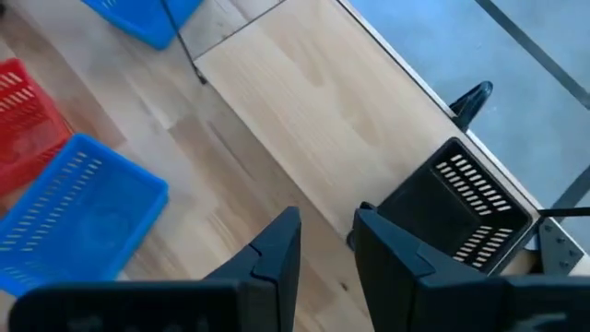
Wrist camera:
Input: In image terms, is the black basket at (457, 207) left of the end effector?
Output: no
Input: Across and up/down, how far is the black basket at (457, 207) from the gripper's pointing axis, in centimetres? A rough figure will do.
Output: right by 17 centimetres, then down by 11 centimetres
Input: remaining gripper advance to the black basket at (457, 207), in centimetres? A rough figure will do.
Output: 21 centimetres
